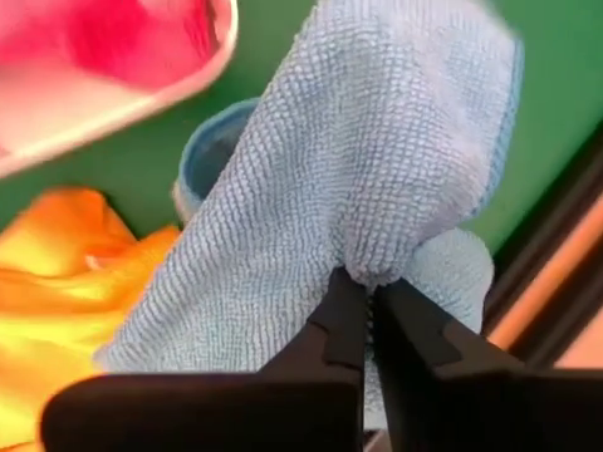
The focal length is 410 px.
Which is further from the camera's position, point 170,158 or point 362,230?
point 170,158

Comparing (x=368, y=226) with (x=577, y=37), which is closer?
(x=368, y=226)

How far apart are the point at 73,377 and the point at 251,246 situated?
170 mm

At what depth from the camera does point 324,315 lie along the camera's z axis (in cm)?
7.6

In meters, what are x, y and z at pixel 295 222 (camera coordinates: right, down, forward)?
(-0.001, -0.001, 0.112)

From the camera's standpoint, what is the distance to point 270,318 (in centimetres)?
11.3

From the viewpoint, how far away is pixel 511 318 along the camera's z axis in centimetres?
25.6

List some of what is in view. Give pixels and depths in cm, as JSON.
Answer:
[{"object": "white tray", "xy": [111, 94], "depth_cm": 19.7}]

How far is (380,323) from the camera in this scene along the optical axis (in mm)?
84

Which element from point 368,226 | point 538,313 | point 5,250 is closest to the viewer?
point 368,226

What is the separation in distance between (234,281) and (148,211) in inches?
5.04

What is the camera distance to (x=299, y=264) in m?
0.111

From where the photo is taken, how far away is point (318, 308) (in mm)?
80

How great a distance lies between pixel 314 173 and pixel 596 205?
229 millimetres

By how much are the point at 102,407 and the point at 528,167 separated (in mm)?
267

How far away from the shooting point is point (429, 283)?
0.100 m

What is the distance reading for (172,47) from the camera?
0.625 ft

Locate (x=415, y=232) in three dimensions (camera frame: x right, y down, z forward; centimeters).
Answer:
(2.7, 0.2, 9.3)
